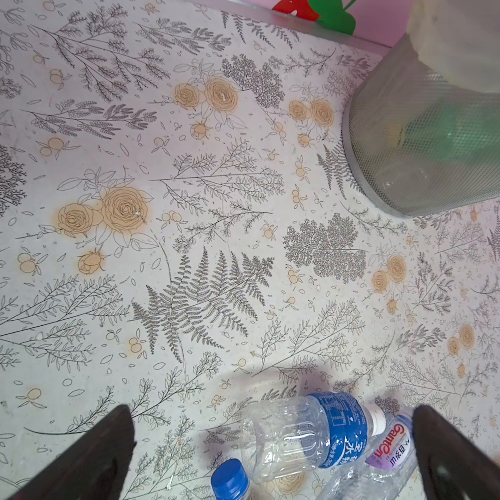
[INFO] the white-capped bottle at x=314, y=431 size along longest axis (inches): 6.2
[INFO] depth at the white-capped bottle at x=314, y=431 (inches): 10.5
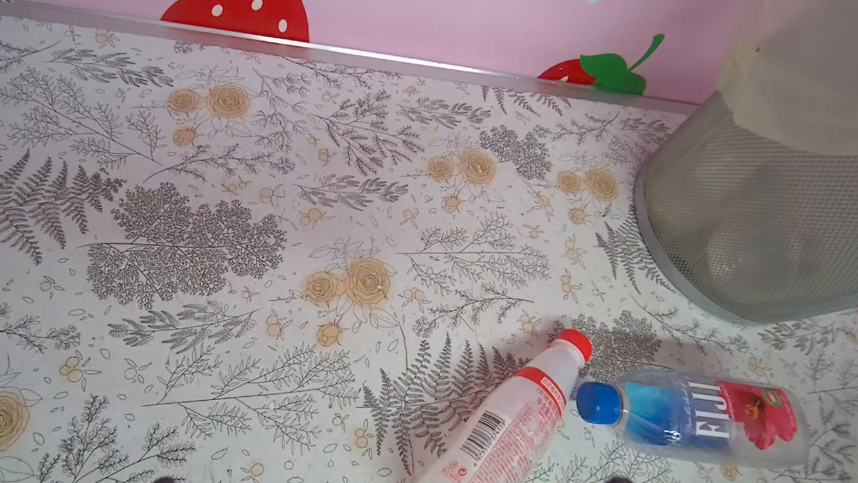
[INFO] the blue-labelled bottle at x=689, y=416 size along longest axis (inches): 6.9
[INFO] depth at the blue-labelled bottle at x=689, y=416 (inches): 12.7
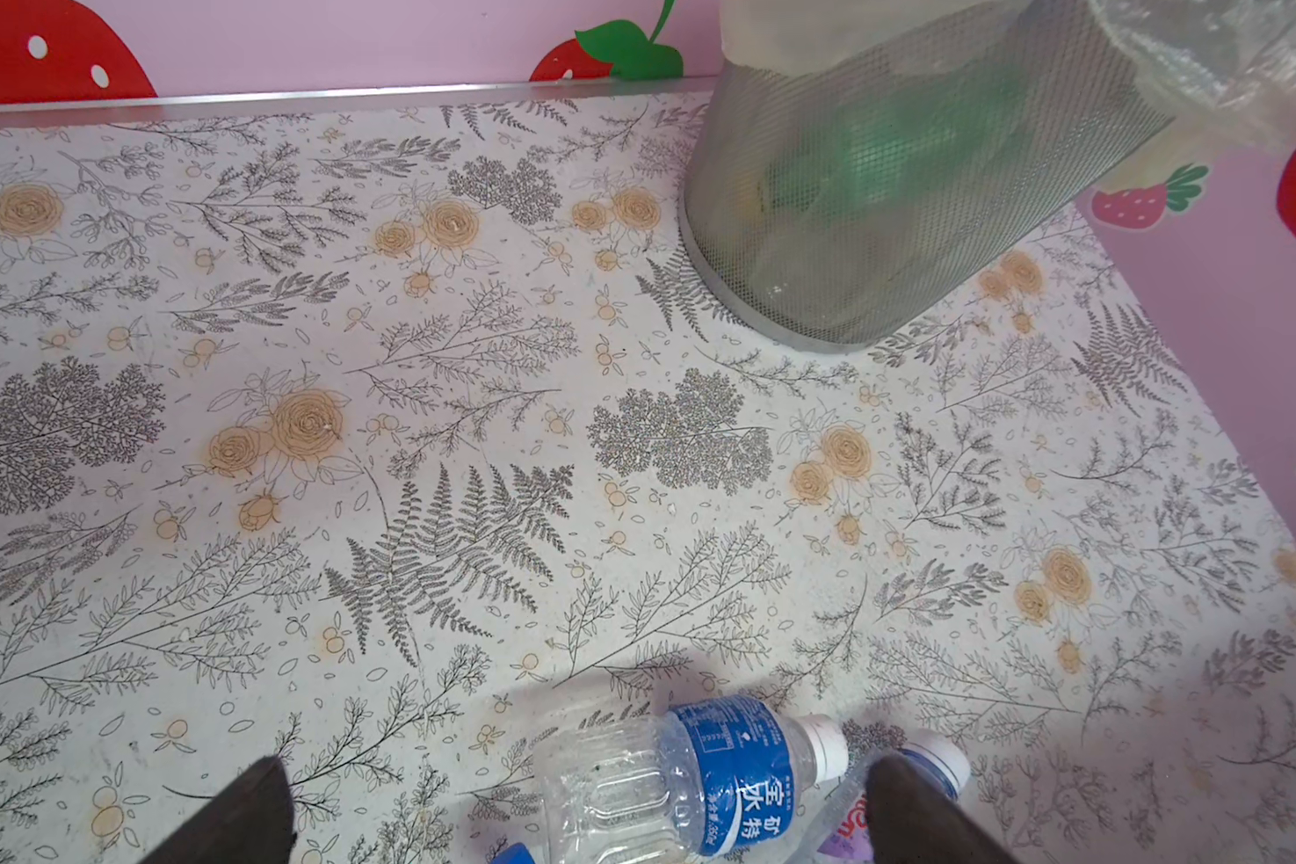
[INFO] the bottle at x=682, y=783 size along longest axis (inches): 6.1
[INFO] depth at the white cap at x=829, y=743 (inches): 11.8
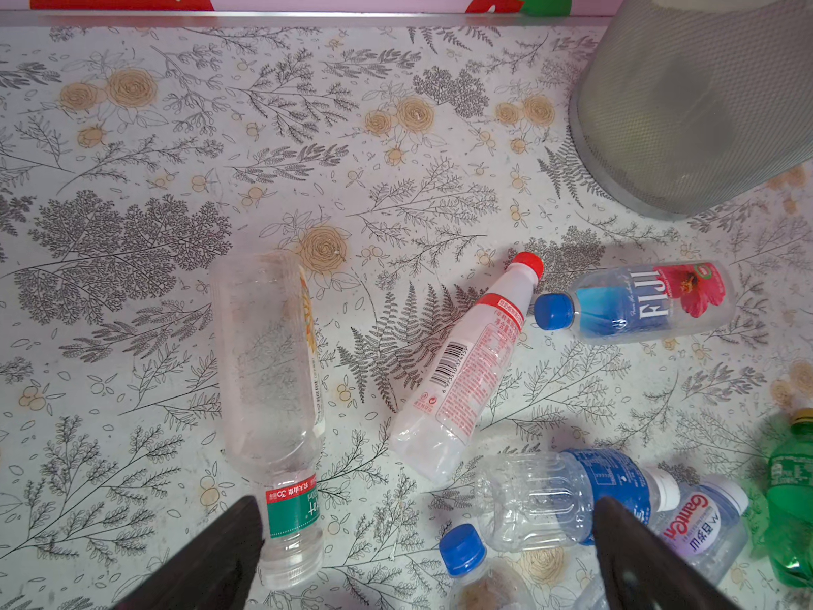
[INFO] the red-capped white bottle size along longest axis (inches): 7.7
[INFO] depth at the red-capped white bottle (inches): 9.2
